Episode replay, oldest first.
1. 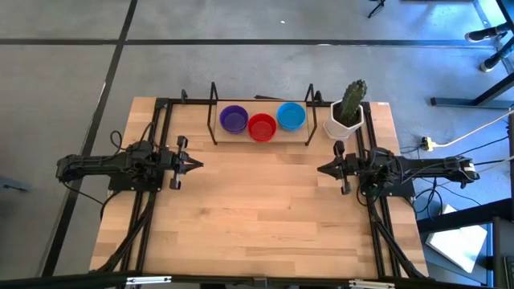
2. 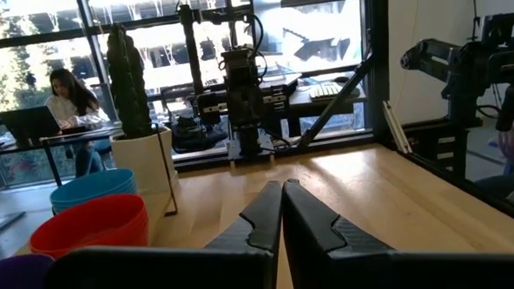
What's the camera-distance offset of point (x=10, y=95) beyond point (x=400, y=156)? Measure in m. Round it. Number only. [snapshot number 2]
2.42

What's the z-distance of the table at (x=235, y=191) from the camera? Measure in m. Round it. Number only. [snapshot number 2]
0.62

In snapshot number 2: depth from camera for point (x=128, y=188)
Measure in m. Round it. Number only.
0.44

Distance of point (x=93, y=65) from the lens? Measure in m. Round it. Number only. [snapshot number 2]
3.19

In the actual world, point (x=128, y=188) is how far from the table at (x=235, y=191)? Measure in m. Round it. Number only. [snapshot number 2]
0.24

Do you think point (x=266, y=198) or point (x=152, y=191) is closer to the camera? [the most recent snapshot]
point (x=266, y=198)

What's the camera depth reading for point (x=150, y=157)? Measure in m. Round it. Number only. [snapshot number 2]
0.59

